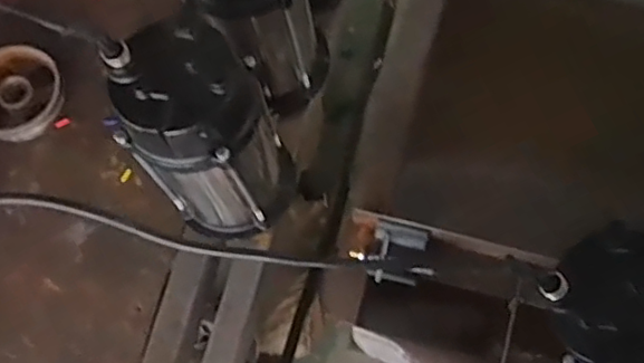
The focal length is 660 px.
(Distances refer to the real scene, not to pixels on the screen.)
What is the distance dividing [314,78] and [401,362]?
0.356 meters

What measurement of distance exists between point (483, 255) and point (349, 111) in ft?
3.477

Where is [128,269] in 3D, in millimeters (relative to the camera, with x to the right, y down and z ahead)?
(-220, 102, 778)

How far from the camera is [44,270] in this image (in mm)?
794

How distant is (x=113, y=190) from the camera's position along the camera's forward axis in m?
0.822

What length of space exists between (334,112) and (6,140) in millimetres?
1010

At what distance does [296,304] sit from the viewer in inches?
57.31

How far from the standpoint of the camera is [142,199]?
0.824 m

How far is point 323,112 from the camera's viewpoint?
1.744m

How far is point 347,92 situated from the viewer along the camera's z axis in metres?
1.724

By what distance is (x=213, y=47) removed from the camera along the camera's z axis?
1.888ft

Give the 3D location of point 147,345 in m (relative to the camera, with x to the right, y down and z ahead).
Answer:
(-0.192, 0.183, 0.749)

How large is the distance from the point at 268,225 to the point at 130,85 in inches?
10.18

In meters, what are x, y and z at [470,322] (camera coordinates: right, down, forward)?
(0.210, 0.198, 0.910)

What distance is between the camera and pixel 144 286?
2.529ft

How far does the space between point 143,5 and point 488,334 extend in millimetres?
654

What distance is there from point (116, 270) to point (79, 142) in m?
0.175

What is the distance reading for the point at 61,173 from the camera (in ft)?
2.720
